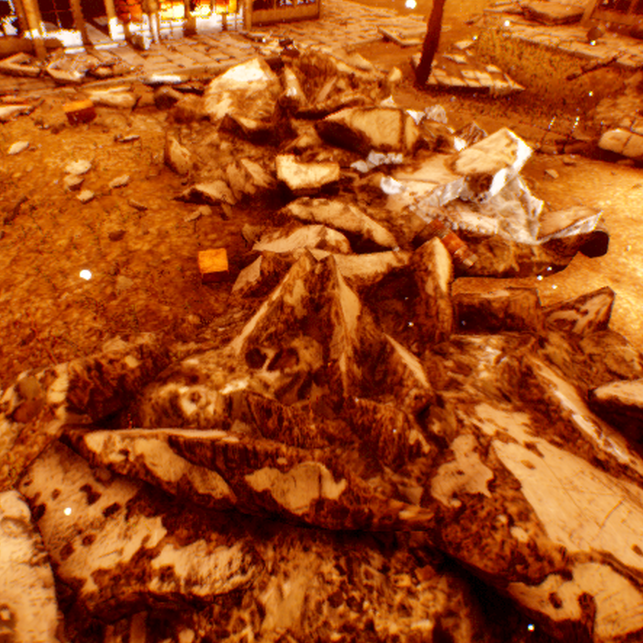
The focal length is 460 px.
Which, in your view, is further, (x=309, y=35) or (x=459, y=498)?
(x=309, y=35)

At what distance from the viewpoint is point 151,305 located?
610 cm

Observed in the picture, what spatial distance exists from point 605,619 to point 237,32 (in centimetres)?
2511

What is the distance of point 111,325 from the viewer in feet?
19.5

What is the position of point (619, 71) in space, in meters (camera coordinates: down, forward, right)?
(-9.78, 18.11, 11.49)

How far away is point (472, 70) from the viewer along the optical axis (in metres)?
17.5

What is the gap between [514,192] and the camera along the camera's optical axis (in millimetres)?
8532

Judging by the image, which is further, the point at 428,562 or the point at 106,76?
the point at 106,76

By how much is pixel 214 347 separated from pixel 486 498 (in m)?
3.03

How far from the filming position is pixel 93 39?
18.1 m

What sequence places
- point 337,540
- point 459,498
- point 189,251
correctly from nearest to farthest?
point 337,540, point 459,498, point 189,251

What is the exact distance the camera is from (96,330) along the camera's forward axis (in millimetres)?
5888

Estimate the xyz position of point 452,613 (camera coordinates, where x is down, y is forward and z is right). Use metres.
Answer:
(1.95, 3.53, 0.86)

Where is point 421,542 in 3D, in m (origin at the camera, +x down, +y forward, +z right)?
(1.53, 3.60, 0.69)

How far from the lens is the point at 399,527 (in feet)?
10.6

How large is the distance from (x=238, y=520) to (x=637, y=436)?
410cm

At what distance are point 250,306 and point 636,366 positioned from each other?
5249 millimetres

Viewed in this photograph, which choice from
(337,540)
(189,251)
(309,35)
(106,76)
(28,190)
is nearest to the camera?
(337,540)

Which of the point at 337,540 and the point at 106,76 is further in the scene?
the point at 106,76

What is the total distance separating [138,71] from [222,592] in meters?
18.3

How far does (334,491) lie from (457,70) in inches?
726

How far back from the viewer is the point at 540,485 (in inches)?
147

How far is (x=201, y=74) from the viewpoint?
54.5ft
